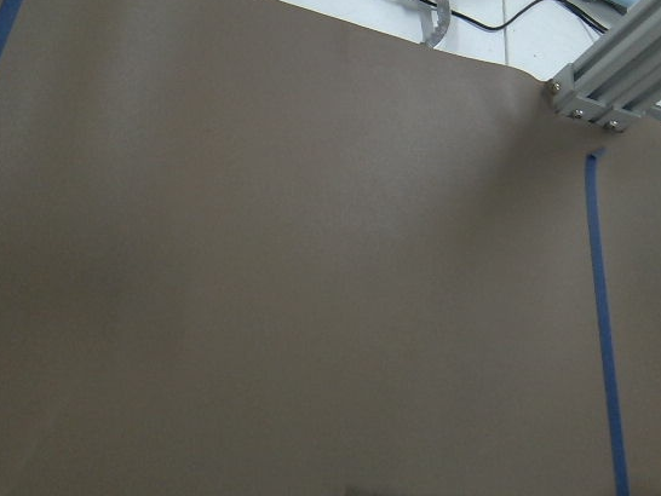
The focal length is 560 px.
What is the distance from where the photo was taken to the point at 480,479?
31.0 cm

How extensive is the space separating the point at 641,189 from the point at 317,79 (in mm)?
265

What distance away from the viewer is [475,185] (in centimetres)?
38.3

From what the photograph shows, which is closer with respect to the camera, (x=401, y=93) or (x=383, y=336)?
(x=383, y=336)

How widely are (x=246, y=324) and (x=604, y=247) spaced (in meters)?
0.264

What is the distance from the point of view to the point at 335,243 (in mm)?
335

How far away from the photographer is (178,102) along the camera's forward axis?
0.335 meters

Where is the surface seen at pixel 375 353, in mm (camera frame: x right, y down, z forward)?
(26, 60, 318)

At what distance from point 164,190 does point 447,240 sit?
176 mm

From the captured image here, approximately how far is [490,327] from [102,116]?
260 millimetres

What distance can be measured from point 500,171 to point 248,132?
17.8 centimetres

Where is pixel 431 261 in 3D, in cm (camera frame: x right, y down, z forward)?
(6.3, 0.9, 35.1)

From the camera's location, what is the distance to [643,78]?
1.266ft

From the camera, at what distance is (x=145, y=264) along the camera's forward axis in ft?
0.972

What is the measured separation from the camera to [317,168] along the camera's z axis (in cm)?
34.9

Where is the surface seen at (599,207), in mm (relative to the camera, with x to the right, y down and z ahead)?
(199, -30, 412)

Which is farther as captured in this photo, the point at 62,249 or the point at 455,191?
the point at 455,191

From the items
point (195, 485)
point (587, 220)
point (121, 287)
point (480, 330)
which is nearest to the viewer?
point (195, 485)

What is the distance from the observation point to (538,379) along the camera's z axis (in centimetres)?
34.4

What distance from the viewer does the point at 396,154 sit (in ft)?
1.221

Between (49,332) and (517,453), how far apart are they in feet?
0.851

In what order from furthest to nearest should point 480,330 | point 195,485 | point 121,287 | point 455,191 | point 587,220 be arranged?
point 587,220, point 455,191, point 480,330, point 121,287, point 195,485

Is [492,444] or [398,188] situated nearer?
[492,444]
